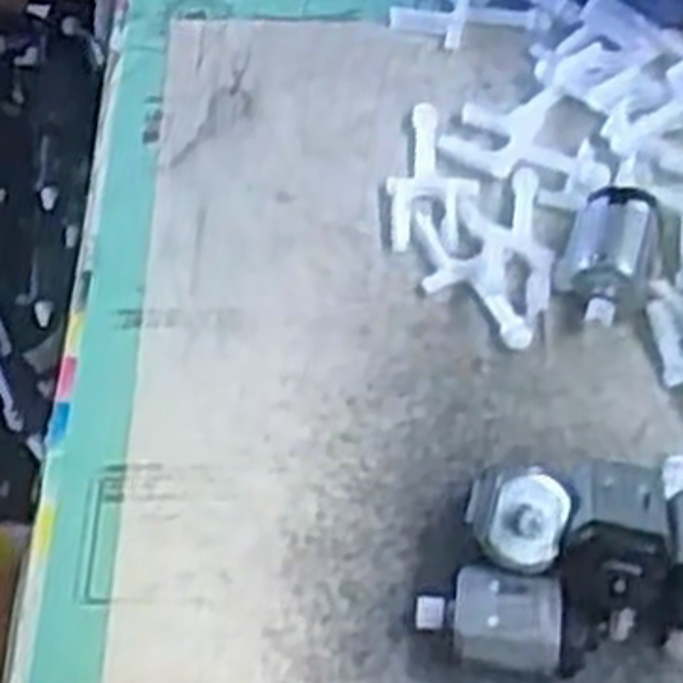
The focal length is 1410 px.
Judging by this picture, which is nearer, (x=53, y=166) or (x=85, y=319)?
(x=85, y=319)

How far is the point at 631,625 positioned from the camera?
0.917ft

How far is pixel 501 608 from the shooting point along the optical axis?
0.271m

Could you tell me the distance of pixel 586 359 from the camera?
31.5 centimetres

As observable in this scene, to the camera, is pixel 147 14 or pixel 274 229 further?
pixel 147 14

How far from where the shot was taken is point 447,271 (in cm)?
32.4

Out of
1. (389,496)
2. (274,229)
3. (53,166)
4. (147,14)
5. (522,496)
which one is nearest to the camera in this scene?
(522,496)

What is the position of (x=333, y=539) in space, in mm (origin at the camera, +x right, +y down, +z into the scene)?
(-2, 40, 295)

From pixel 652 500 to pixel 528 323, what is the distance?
0.057 m

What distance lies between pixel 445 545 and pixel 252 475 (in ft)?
0.142

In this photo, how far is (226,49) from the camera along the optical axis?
361 mm

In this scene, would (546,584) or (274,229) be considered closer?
(546,584)

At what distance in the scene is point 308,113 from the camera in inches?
13.93

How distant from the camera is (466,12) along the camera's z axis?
14.37 inches

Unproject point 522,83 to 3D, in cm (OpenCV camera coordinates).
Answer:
(4.6, -6.5, 35.2)

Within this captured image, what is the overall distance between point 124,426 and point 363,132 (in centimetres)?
9.5

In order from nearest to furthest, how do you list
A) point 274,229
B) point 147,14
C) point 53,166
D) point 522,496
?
point 522,496 → point 274,229 → point 147,14 → point 53,166

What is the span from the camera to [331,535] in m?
0.296

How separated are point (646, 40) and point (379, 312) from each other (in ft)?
0.333

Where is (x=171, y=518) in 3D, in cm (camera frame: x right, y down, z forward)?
(-3.5, 3.6, 29.8)

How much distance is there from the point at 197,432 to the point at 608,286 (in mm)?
95

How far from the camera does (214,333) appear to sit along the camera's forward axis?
1.048 feet

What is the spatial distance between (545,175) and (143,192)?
97mm
